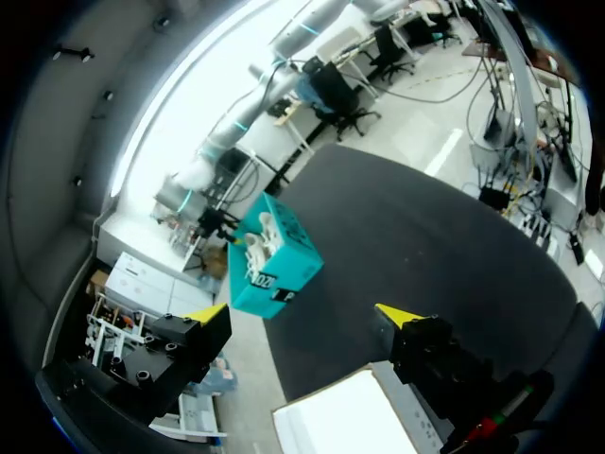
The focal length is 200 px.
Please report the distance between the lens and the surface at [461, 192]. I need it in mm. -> about 353 mm
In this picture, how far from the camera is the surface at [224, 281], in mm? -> about 3158 mm
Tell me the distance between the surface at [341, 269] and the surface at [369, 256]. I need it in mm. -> about 88 mm
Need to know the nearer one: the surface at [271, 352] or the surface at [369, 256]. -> the surface at [369, 256]
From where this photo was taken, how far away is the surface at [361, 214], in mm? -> about 574 mm
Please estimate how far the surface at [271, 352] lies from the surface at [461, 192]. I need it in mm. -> about 711 mm
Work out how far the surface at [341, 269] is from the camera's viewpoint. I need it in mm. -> about 536 mm
